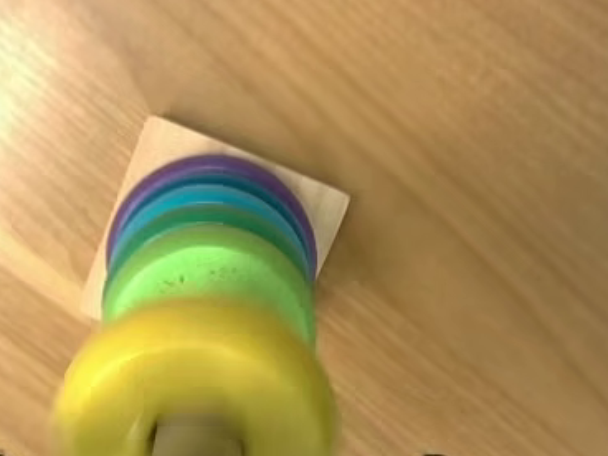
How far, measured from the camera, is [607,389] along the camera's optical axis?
0.992 ft

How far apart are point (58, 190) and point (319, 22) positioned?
12.5 centimetres

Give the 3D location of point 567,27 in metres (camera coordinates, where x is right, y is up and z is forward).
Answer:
(0.101, 0.078, 0.269)

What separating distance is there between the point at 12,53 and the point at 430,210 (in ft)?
0.594

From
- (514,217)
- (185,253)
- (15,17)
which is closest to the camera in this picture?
(185,253)

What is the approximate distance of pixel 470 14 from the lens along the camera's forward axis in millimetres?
264

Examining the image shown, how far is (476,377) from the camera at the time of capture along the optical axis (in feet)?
0.963

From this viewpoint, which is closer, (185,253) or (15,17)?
(185,253)

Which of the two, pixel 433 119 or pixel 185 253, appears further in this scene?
pixel 433 119

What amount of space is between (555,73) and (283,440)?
215mm

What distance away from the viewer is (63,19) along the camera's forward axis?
244 millimetres

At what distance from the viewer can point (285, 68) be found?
258 millimetres

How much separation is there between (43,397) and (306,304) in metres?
0.171

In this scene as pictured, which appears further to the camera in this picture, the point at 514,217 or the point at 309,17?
the point at 514,217

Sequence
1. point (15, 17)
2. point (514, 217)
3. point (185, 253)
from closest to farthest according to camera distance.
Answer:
point (185, 253)
point (15, 17)
point (514, 217)

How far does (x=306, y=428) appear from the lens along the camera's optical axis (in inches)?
4.39

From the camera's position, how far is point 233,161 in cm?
23.0

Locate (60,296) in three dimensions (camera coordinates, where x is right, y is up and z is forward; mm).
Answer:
(-104, -29, 263)

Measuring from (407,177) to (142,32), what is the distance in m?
0.121

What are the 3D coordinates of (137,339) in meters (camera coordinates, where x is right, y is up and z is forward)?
(-0.029, -0.019, 0.108)

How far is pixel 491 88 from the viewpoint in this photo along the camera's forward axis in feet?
0.886

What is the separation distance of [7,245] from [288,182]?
121mm

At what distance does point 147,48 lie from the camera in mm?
250
